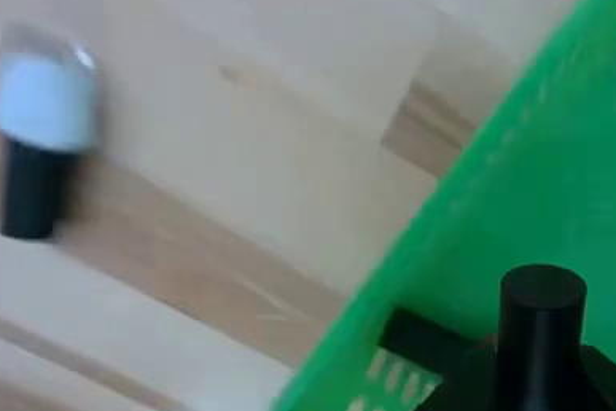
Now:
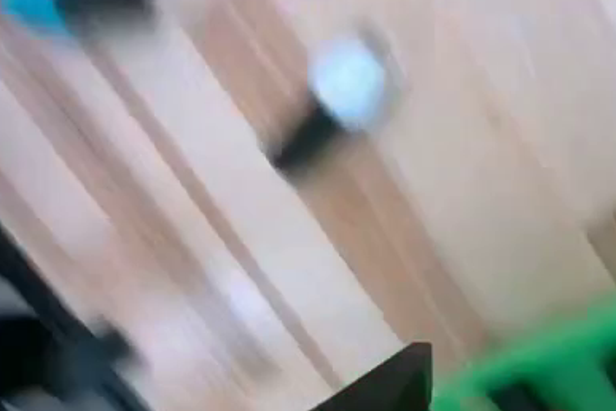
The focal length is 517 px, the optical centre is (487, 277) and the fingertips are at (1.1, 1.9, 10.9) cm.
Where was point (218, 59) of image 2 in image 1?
out of view
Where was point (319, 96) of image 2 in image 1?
[10, 131]
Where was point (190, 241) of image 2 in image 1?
out of view
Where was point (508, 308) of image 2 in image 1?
[355, 265]
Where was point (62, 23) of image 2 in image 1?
out of view
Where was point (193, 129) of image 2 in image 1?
out of view
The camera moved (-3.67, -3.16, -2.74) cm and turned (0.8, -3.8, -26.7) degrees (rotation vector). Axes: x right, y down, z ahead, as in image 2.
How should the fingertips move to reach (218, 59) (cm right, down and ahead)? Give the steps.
Same point in image 1: out of view, so can't triangulate
Depth ≈ 20.3 cm
Right of the camera ≈ -10.7 cm
Down from the camera ≈ -8.7 cm
From the fingertips = (right, down, depth) − fingertips = (-10.7, -8.7, 20.3) − (1.1, 1.9, 10.9) = (-11.8, -10.6, 9.4) cm
If I closed now, would that point be between the fingertips? no
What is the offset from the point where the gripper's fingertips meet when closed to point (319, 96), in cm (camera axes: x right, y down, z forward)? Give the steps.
Same point in image 1: (10, 131)
Lens distortion: small
With the camera's turn undone = (10, 131) rotated by (-0.8, 3.8, 26.7) degrees = (177, -34)
Parallax in x = 177 − 319 = -142 px
Pixels from centre = 177 − 487 = -310 px
Depth = (focal length × move right − pixels from centre × move ahead) / parallax = (517 × (-3.67) − (-310) × (-2.74)) / (-142) = (-1897.39 − 849.4) / (-142) = -2746.79 / (-142) = 19.3 cm
Right of the camera = (x − centre x) × depth / focal length = (319 − 487) × 19.3 / 517 = -6.3 cm
Down from the camera = (y − centre y) × depth / focal length = (96 − 277) × 19.3 / 517 = -6.8 cm
From the fingertips = (right, down, depth) − fingertips = (-6.3, -6.8, 19.3) − (1.1, 1.9, 10.9) = (-7.4, -8.7, 8.4) cm
If I closed now, would that point be between the fingertips? no
